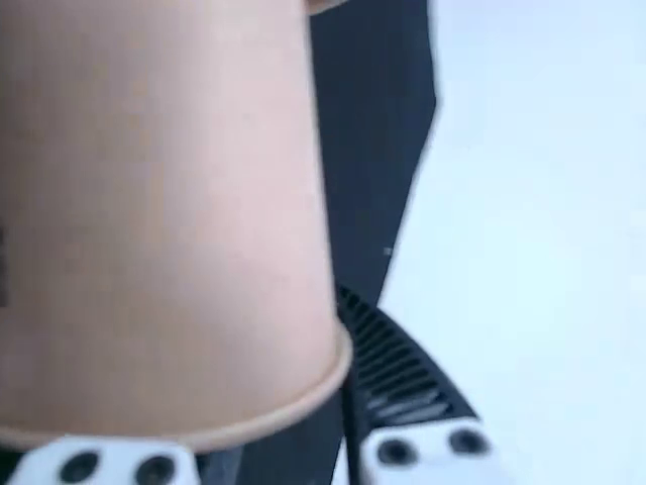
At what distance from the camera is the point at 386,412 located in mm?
115

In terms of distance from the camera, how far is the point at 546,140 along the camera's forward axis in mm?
440

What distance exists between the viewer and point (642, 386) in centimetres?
37.1

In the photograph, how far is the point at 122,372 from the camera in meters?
0.103
